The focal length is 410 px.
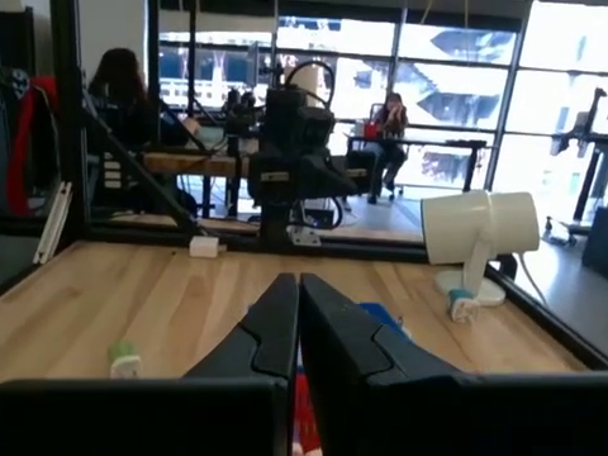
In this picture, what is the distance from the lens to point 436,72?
4276 mm

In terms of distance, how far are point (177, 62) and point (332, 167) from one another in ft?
10.657

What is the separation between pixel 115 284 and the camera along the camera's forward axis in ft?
1.871

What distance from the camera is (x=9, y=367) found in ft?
1.246

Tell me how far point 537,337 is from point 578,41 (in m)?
4.709

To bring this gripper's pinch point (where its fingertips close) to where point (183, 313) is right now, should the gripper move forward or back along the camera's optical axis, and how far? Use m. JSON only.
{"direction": "forward", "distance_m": 0.410}

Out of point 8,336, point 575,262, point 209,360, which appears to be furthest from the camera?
point 575,262

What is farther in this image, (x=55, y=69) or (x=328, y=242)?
(x=328, y=242)

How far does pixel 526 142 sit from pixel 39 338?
4808 mm

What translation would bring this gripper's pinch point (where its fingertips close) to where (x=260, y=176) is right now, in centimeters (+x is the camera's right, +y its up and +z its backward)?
(-5.6, 8.2, -40.3)

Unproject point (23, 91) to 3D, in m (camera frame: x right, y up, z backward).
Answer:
(-0.621, 0.302, -0.849)

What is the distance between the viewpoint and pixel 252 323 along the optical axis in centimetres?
7.5

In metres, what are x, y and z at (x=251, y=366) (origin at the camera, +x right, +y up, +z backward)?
(-0.008, -0.020, -0.060)

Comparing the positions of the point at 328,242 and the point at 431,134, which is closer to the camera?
the point at 328,242

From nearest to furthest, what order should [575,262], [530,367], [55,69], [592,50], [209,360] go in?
1. [209,360]
2. [530,367]
3. [55,69]
4. [575,262]
5. [592,50]

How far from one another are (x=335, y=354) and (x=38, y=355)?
0.449 meters

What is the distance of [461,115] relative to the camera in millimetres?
4372

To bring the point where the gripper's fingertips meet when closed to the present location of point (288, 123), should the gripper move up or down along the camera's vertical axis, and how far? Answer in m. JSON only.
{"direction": "up", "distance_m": 0.163}

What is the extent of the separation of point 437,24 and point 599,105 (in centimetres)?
161.3

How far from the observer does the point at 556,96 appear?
4303mm

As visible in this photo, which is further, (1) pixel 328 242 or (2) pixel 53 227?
(1) pixel 328 242

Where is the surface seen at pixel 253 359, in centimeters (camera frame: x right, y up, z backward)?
(-0.8, -2.0, -6.3)

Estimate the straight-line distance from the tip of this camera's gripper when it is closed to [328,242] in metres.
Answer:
0.681

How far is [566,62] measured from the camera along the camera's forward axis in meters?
4.224

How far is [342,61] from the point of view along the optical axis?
4.270 metres

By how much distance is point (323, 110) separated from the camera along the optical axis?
0.555m

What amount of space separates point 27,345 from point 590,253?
379.2 centimetres
